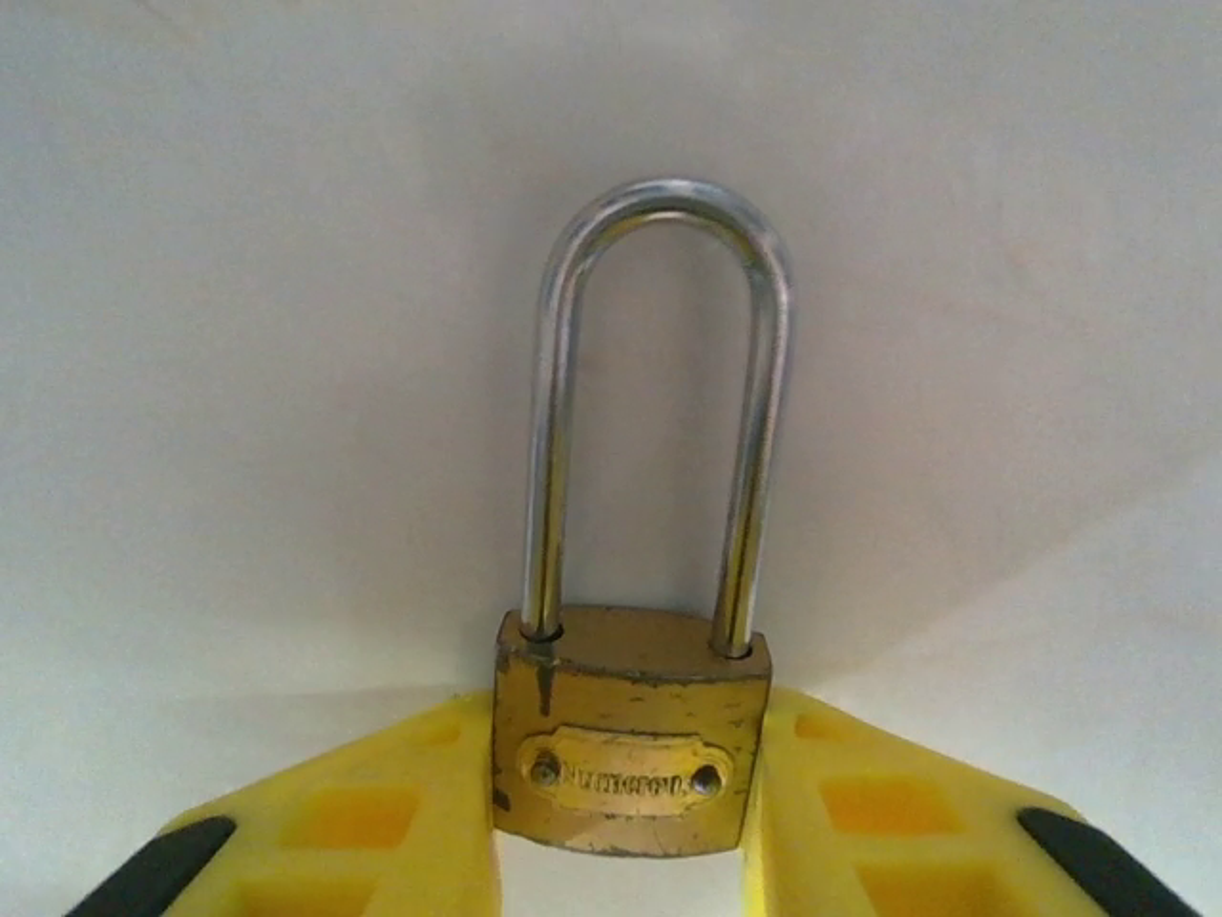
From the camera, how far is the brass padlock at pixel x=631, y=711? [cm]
approx. 7.7 centimetres

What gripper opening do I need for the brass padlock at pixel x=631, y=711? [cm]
approx. 2.4 centimetres

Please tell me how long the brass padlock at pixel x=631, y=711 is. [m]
approx. 0.069 metres

